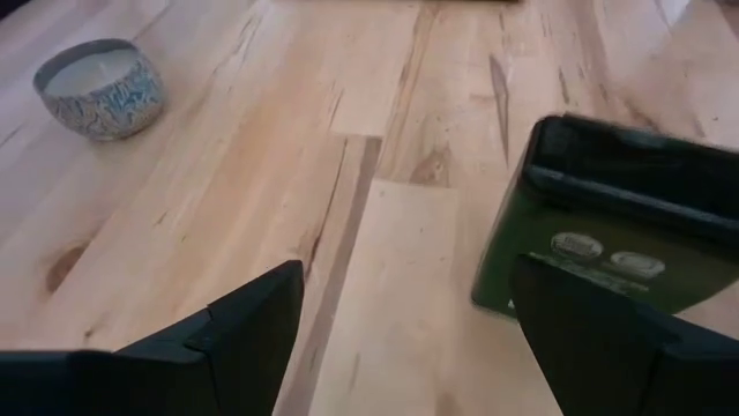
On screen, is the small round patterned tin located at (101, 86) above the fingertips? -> yes
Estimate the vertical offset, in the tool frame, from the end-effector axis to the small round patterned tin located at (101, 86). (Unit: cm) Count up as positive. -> 5.1
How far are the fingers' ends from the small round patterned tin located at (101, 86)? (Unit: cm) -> 20.5
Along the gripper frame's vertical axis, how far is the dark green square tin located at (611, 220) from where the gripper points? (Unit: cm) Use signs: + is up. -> 2.1
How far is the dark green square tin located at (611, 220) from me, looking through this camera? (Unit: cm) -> 9.4
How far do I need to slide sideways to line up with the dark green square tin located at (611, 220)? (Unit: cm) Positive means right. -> 5.0
